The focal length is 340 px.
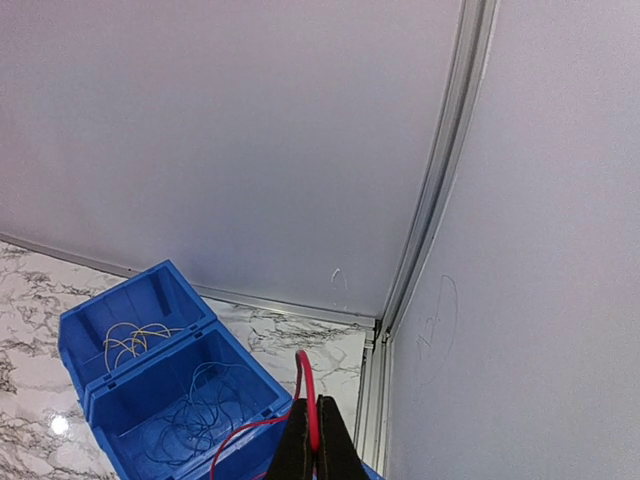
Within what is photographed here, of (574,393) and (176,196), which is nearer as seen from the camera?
(574,393)

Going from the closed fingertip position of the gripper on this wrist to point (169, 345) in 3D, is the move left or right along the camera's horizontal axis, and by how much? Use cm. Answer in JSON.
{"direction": "left", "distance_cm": 18.3}

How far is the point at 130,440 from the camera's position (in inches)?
15.25

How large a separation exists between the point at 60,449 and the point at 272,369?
0.37 meters

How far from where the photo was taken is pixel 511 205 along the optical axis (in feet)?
0.79

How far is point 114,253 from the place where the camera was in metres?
0.65

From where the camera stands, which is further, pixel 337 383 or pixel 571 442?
pixel 337 383

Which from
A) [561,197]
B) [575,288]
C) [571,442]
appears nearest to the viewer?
[571,442]

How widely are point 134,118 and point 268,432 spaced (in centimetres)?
46.6

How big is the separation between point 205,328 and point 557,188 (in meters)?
0.42

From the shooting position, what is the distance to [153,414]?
0.42m

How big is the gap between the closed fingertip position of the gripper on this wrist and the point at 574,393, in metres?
0.14

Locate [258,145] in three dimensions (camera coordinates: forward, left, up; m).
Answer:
(0.453, 0.071, 0.125)

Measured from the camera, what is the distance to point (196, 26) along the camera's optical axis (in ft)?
1.18

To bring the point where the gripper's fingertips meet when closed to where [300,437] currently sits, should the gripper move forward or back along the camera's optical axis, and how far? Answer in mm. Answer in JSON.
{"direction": "back", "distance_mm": 23}

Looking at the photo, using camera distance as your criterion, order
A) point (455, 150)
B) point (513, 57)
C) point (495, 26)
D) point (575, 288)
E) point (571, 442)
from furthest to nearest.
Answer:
point (455, 150) > point (495, 26) > point (513, 57) > point (575, 288) > point (571, 442)

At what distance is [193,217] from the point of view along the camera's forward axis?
549 mm

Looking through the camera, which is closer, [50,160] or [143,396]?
[143,396]

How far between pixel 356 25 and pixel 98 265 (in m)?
0.68

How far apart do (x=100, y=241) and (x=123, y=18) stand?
451 millimetres

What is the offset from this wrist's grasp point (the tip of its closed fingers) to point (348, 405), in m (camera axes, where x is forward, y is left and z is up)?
(0.380, -0.055, -0.199)

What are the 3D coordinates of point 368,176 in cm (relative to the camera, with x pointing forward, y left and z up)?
(45.5, -7.7, 8.2)

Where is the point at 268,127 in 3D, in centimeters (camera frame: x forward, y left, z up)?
(43.5, 5.6, 14.4)

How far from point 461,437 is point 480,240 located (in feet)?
0.58

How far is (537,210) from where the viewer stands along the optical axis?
19.9 cm

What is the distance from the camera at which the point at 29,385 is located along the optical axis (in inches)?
16.42

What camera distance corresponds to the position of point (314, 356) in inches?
21.33
